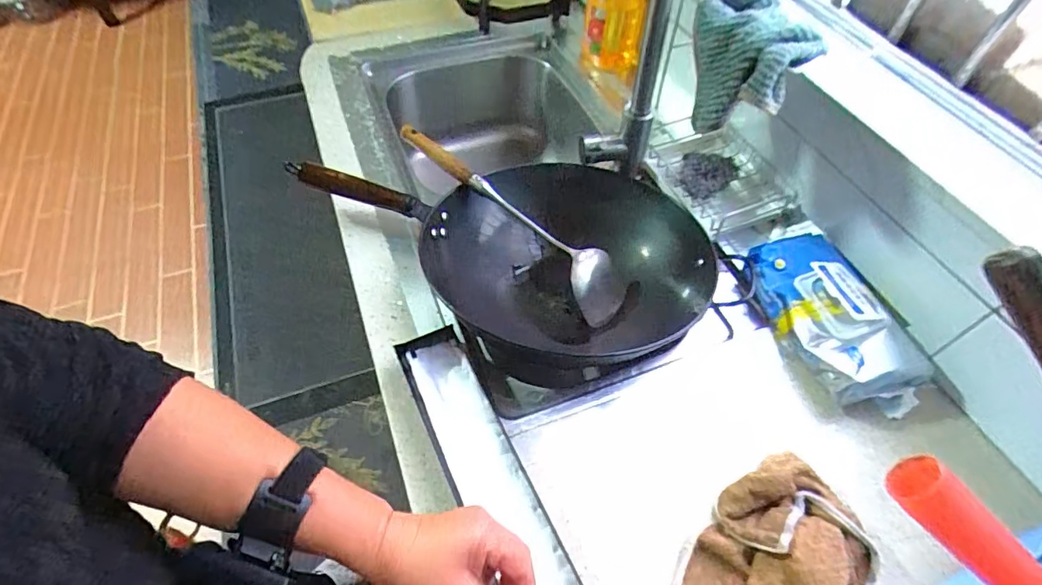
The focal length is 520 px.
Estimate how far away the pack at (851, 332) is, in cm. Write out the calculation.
Edges: (762, 243), (906, 414)
Physical size ≈ 26.9 cm
Size in pixels = √((906 - 762)² + (414 - 243)²) = 224 px
Depth = focal length × physical size / size in pixels = 520 × 26.9 / 224 = 62.4 cm
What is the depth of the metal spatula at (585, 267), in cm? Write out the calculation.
Edges: (408, 124), (607, 323)
Physical size ≈ 39.7 cm
Size in pixels = √((607 - 408)² + (323 - 124)²) = 281 px
Depth = focal length × physical size / size in pixels = 520 × 39.7 / 281 = 73.5 cm
